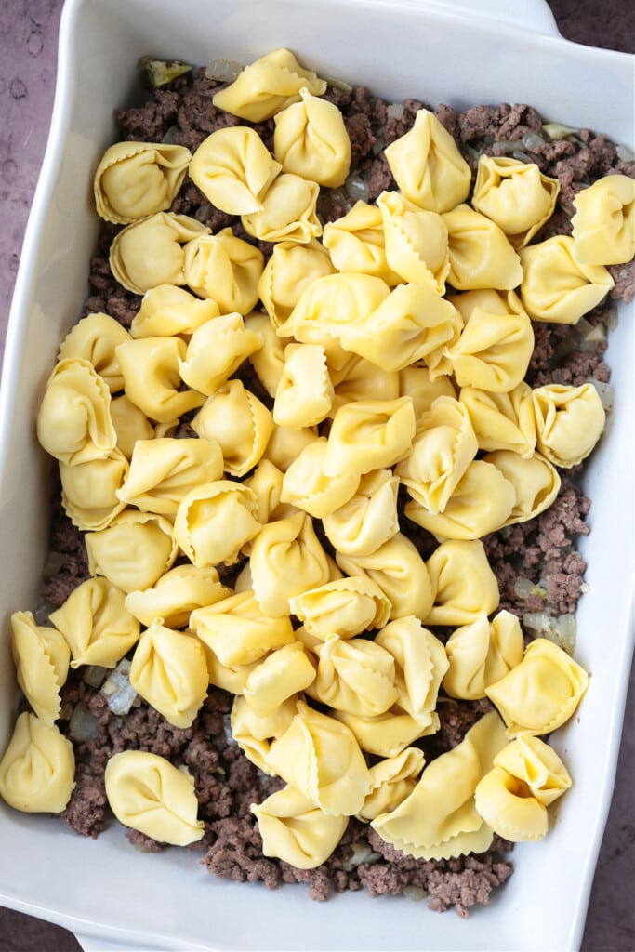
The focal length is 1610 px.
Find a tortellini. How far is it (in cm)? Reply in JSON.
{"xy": [447, 799], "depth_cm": 57.5}
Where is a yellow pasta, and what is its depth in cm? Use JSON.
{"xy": [268, 86], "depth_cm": 57.9}
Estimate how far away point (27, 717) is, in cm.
58.8
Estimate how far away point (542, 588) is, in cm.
60.1
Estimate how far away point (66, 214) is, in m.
0.58
